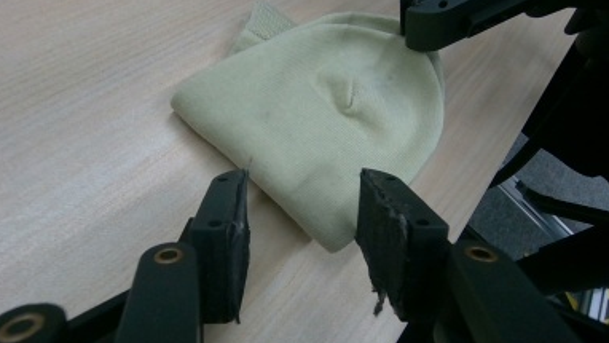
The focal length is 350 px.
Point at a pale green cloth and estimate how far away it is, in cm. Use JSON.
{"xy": [316, 106], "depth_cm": 13.2}
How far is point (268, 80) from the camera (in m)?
0.128
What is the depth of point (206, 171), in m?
0.128
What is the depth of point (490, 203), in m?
1.035
